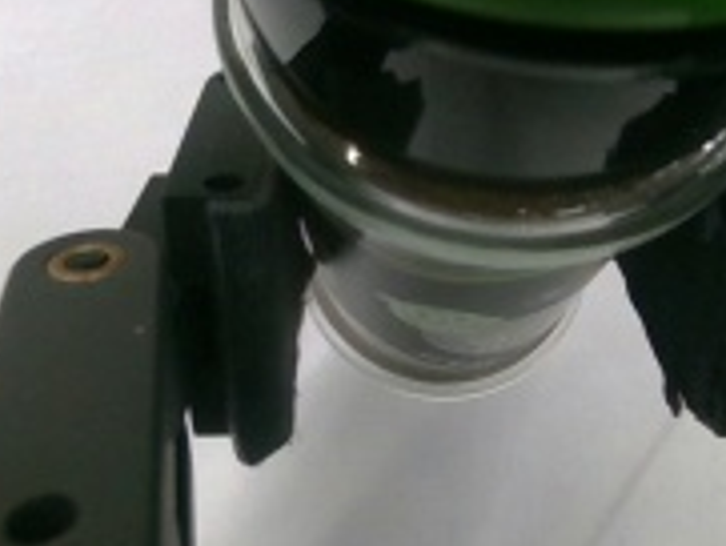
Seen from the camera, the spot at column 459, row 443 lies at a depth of 16.7 centimeters.
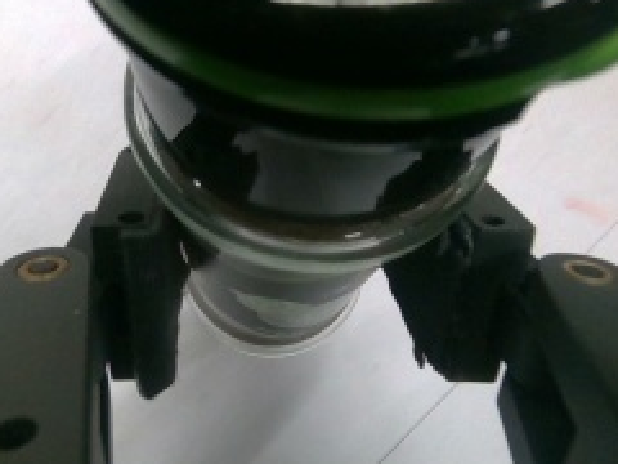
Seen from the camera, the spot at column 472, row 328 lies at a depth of 8.9 centimeters.
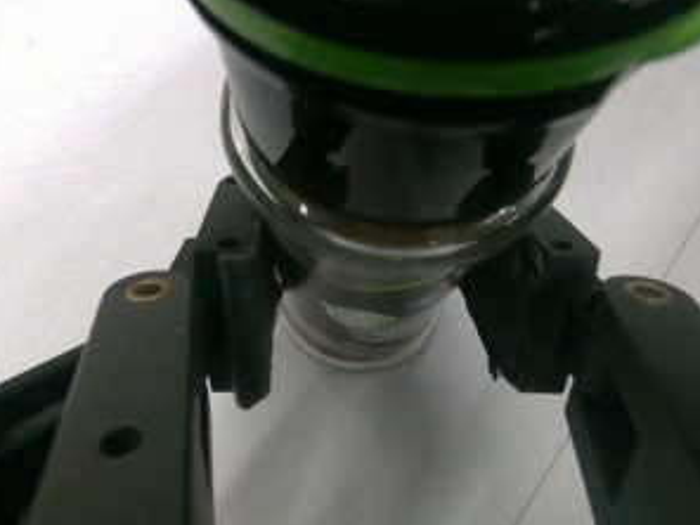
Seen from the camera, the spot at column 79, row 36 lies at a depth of 15.9 centimeters.
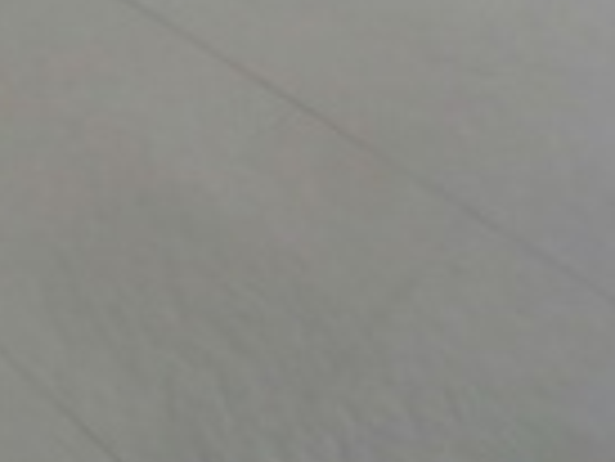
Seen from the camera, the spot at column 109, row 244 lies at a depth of 22.7 centimeters.
